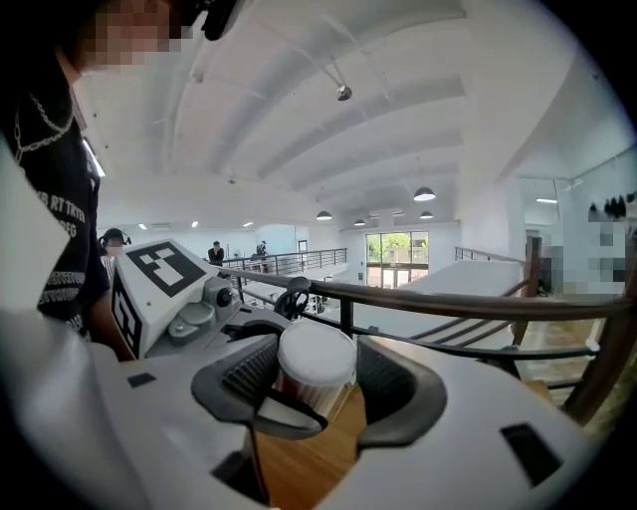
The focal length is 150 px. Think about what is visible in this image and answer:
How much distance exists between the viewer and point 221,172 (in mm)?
3484

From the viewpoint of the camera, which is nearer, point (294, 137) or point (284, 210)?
point (294, 137)

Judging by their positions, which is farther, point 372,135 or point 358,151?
point 358,151

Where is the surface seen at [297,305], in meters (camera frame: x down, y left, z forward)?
(0.214, 0.100, 0.692)

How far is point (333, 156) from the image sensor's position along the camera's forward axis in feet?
11.37

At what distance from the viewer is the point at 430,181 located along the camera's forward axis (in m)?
3.90

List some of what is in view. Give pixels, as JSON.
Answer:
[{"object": "round white lid", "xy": [317, 352]}]

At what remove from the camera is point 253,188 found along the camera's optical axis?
4.69 metres

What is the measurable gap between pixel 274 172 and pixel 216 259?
306.2 cm

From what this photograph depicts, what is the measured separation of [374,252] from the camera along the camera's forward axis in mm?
5951

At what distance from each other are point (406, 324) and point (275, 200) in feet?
17.22

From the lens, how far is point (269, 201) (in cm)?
500.7

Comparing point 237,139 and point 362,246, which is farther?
point 362,246

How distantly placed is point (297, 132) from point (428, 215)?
5.21 m

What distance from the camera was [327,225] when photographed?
19.309 feet

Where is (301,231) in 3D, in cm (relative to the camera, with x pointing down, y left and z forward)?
(-105.7, 63.6, 546.9)

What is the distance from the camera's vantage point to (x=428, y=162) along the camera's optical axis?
3131mm

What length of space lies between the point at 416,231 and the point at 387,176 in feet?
8.74
